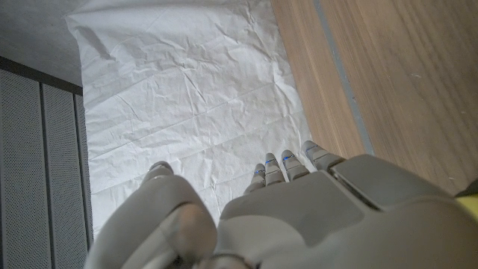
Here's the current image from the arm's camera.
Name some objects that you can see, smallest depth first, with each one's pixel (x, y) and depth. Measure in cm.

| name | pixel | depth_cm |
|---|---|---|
| white crumpled sheet | [206, 89] | 59.0 |
| gray perforated panel | [68, 223] | 109.3 |

